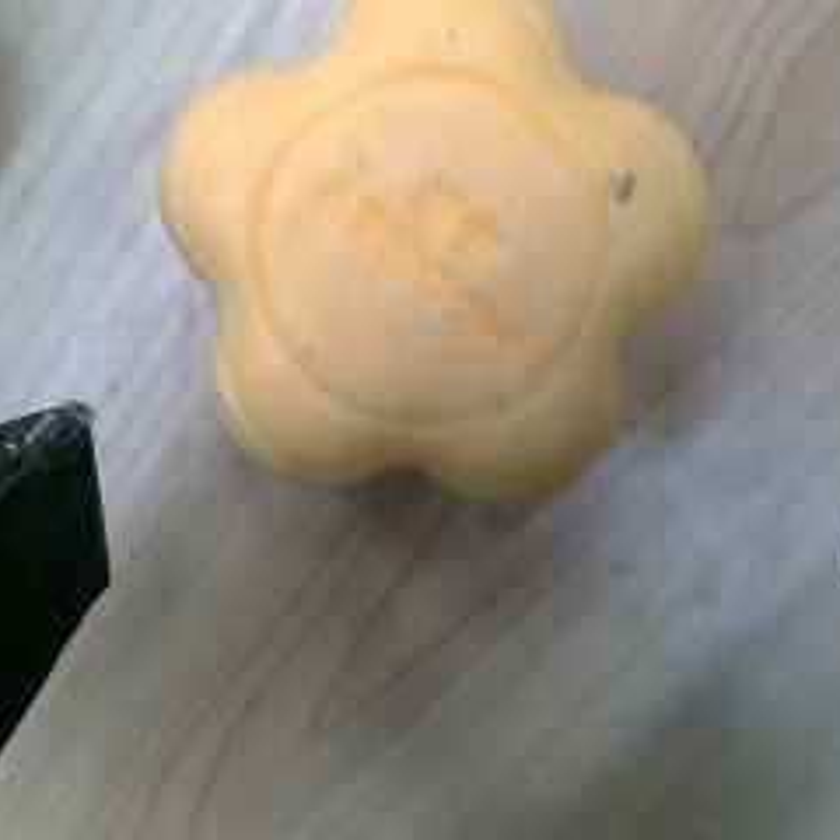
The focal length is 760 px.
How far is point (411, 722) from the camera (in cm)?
13.3
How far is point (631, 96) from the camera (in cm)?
11.0
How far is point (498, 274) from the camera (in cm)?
8.3
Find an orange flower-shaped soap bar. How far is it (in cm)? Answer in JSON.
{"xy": [439, 208], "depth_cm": 8.2}
